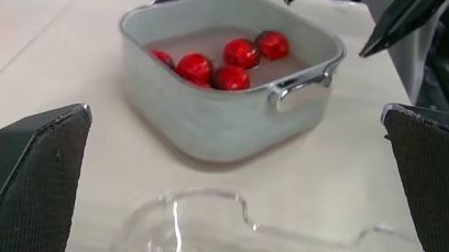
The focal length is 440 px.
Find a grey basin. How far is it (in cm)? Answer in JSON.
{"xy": [209, 132], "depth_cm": 30.2}
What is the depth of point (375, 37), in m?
0.303
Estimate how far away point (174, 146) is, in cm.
33.9
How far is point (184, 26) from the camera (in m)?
0.417
